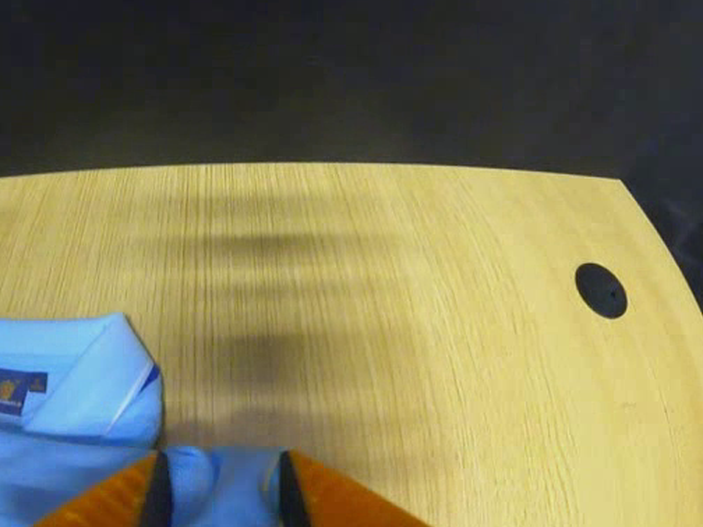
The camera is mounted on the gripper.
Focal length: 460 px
| pixel [314, 180] camera range | 35 cm. |
| pixel [426, 271] to pixel [456, 510] straight line | 17 cm. |
| distance from pixel [314, 180] to pixel [62, 399] | 26 cm. |
